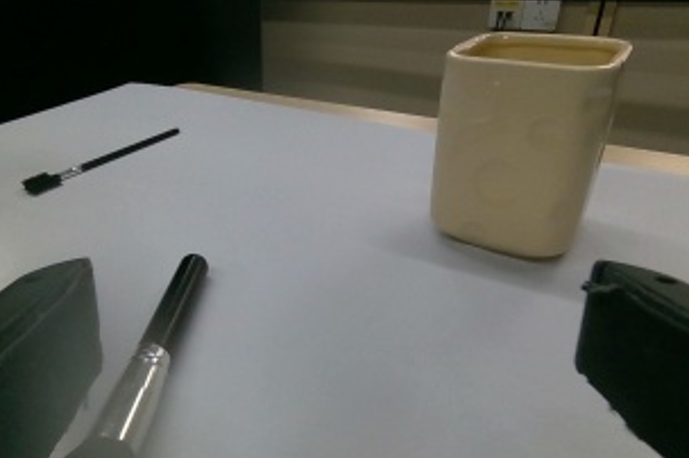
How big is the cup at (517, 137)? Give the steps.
Real size ≈ 13.1 cm
Opposite edges: (490, 249), (543, 35)
Size in pixels = √((543 − 490)² + (249 − 35)²) = 220 px
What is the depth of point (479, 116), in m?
0.253
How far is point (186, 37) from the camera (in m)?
1.201
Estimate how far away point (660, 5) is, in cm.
115.4
